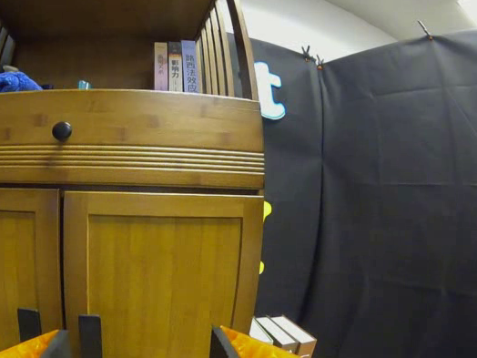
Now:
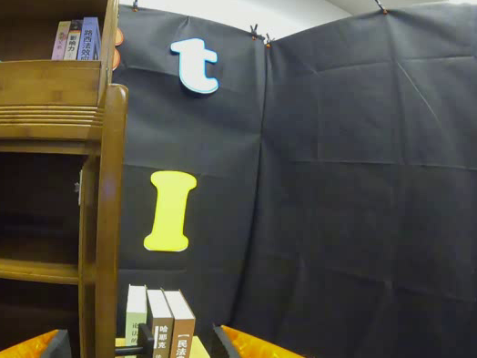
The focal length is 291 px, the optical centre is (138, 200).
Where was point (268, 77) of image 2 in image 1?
[324, 101]
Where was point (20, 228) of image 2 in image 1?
hidden
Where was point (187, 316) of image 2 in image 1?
[308, 340]
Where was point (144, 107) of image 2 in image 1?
hidden
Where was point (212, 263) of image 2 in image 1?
[283, 284]
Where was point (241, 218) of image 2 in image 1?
[307, 239]
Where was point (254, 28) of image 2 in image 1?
[306, 50]
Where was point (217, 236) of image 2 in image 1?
[287, 258]
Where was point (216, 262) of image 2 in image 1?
[286, 282]
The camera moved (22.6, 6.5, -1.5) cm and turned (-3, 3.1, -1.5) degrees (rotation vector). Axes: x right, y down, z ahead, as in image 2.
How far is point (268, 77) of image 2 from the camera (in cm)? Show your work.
In image 1: (324, 101)
Lens distortion: too large to triangulate
Estimated depth ≈ 111.4 cm
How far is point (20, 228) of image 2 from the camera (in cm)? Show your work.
In image 1: hidden, so can't triangulate
Estimated depth ≈ 78.0 cm
